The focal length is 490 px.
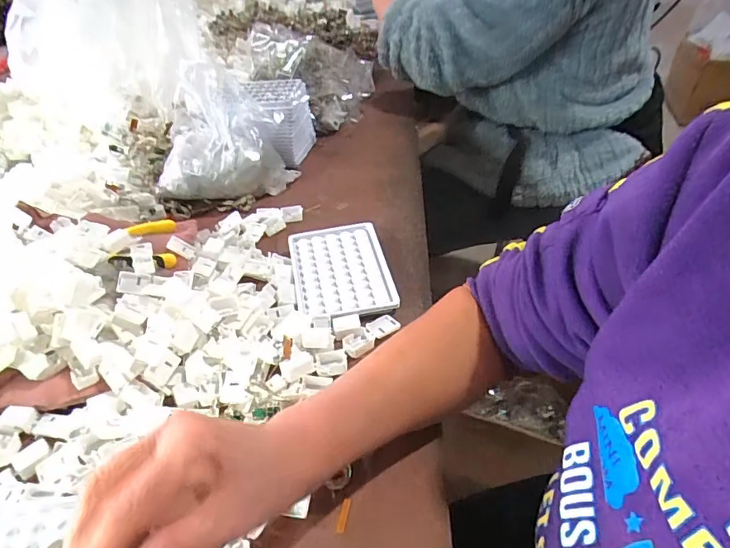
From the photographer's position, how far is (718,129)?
0.764 feet

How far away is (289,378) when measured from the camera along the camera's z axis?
0.40 metres

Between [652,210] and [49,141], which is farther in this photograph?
[49,141]

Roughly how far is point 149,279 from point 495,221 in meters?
0.66

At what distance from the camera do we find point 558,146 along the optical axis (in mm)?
887

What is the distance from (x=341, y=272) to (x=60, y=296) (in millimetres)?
253

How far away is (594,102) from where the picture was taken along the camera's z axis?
0.86 metres

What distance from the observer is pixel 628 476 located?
0.771 ft

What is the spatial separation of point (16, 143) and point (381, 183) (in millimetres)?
584

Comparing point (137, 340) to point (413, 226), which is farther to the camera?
point (413, 226)

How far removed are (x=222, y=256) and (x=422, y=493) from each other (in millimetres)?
315

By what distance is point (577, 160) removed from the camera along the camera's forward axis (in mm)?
881

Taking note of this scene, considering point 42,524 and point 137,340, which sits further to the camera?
point 137,340

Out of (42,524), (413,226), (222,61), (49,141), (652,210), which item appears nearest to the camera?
(652,210)

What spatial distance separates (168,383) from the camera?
0.40 meters

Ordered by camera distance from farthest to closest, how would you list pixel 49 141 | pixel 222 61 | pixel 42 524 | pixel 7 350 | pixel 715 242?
pixel 222 61 > pixel 49 141 > pixel 7 350 > pixel 42 524 > pixel 715 242

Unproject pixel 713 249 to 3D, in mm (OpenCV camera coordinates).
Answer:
(143, -10, 209)

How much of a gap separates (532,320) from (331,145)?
49.9 centimetres

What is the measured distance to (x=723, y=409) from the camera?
19.3 centimetres

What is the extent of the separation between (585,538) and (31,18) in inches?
35.24

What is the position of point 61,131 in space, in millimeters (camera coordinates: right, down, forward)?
(-479, -224, 746)

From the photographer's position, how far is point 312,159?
2.343 ft

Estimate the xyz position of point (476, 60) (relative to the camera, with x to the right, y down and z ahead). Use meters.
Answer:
(0.173, -0.336, 0.779)
